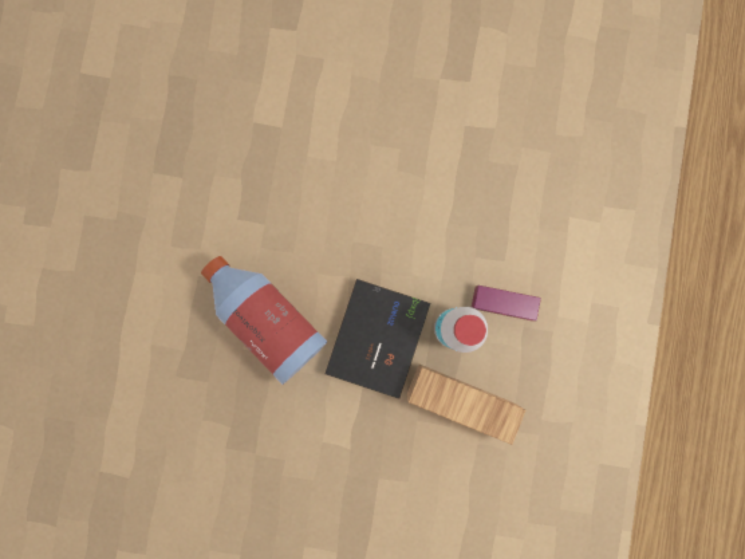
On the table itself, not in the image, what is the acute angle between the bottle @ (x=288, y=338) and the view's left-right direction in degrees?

46°

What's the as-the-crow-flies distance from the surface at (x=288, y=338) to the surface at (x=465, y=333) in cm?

18.7 centimetres

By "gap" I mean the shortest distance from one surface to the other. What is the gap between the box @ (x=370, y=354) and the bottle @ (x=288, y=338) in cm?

0.9 centimetres

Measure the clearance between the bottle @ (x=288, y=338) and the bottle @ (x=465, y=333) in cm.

12.4 centimetres

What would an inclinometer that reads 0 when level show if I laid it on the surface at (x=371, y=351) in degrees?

0°

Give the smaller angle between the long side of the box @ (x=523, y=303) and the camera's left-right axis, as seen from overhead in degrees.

12°

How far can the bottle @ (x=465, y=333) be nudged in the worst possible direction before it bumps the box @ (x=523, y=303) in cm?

0.7 centimetres

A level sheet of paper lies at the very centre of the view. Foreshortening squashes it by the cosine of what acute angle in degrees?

4°

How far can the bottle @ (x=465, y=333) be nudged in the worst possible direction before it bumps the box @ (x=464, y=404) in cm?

3.1 centimetres

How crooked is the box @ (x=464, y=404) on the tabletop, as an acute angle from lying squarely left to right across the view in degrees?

22°

